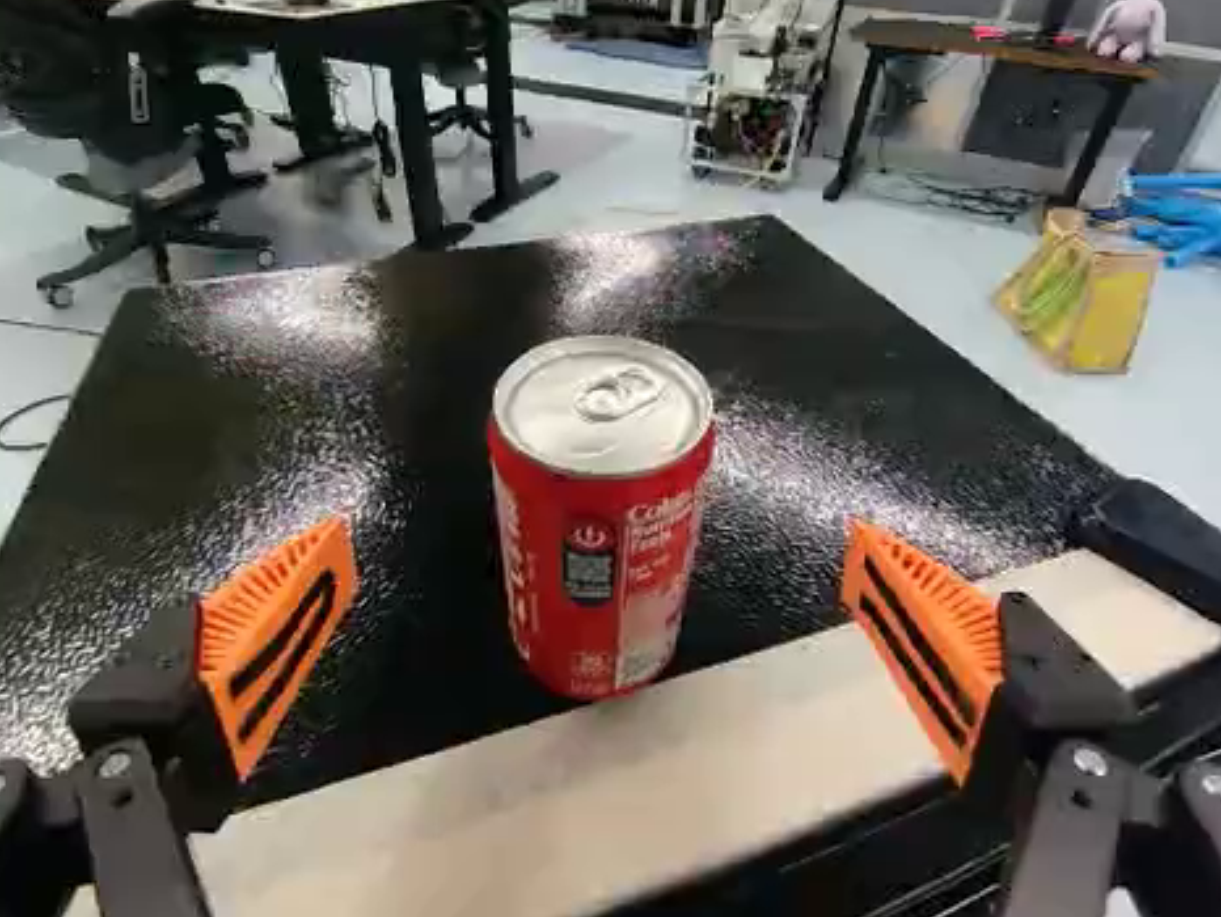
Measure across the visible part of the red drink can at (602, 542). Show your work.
Physical span ≈ 11.2 cm
Edge pixels: (602, 336), (602, 698)
Span in the image = 698 − 336 = 362 px
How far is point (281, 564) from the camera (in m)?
0.153
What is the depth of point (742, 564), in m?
0.250
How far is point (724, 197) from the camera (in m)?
2.714
